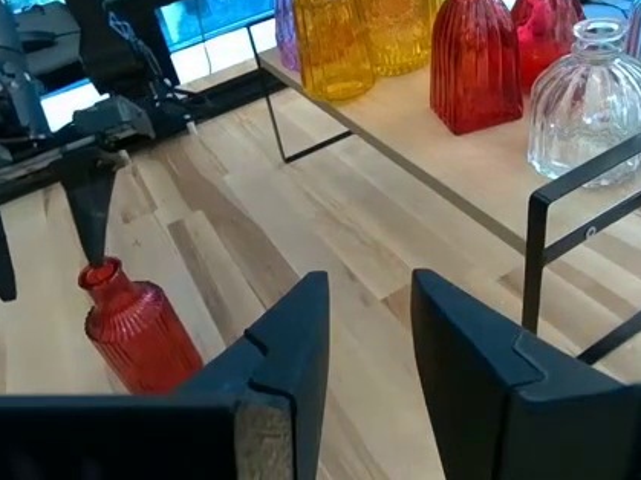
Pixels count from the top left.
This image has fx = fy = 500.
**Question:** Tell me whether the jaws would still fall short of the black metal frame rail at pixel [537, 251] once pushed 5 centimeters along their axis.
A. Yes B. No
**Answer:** A

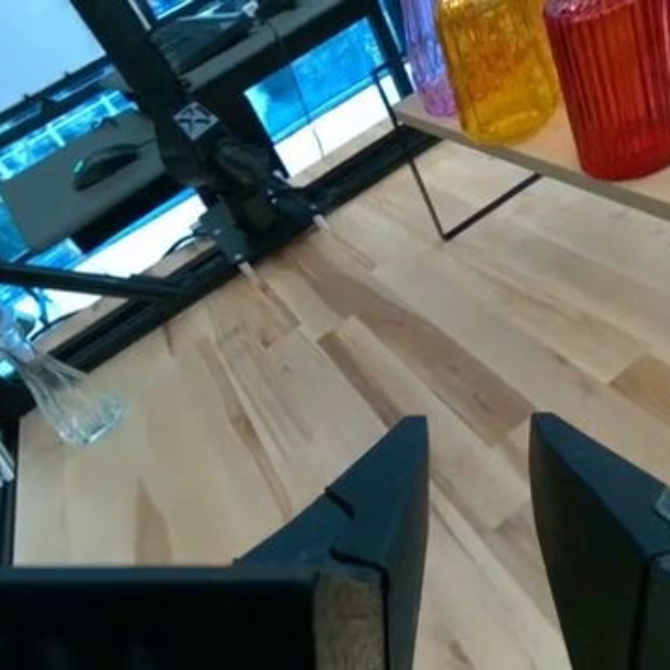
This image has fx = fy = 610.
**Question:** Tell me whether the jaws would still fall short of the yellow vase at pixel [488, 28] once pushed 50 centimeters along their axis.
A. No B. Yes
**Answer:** A

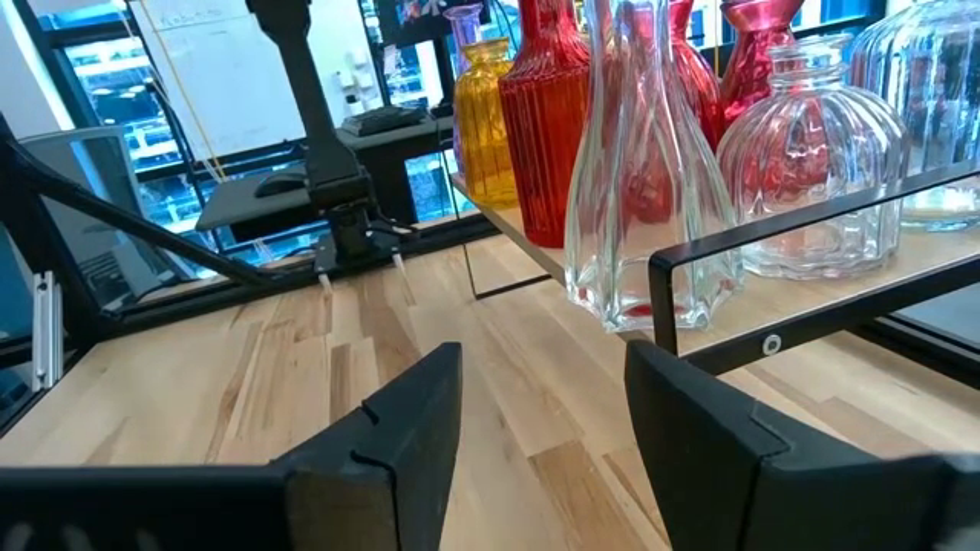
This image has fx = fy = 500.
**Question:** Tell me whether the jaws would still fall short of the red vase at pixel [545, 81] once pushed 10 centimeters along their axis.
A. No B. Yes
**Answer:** B

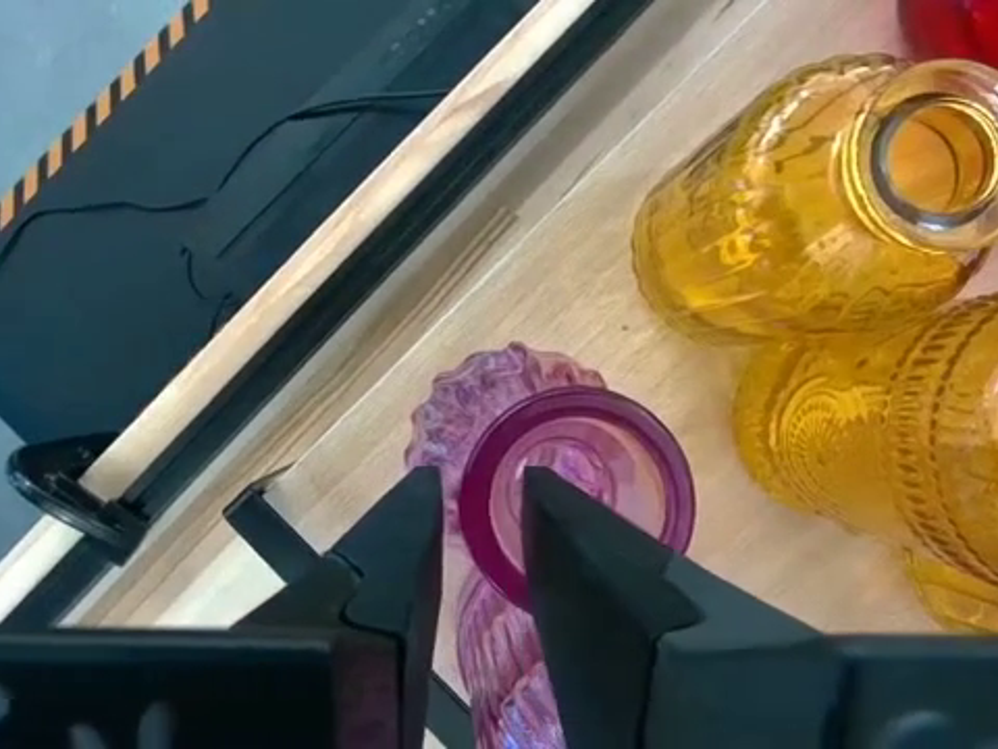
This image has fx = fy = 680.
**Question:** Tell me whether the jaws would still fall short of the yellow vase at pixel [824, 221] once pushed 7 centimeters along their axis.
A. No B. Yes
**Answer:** A

